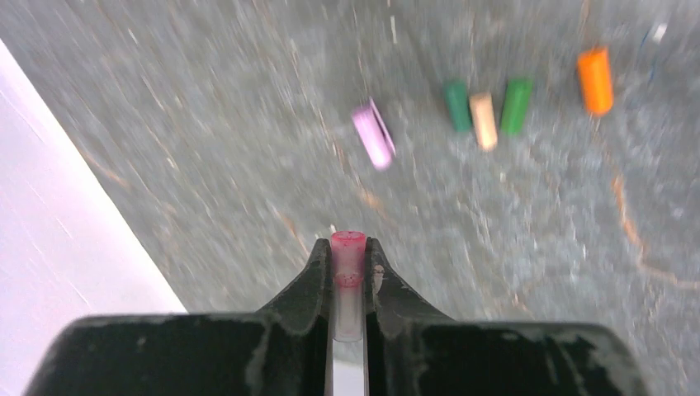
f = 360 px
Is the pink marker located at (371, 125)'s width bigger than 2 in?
Nope
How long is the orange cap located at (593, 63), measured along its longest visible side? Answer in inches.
1.3
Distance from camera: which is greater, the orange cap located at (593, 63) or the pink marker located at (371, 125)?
pink marker
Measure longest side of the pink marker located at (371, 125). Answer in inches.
1.7
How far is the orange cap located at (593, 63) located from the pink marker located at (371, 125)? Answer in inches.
4.9
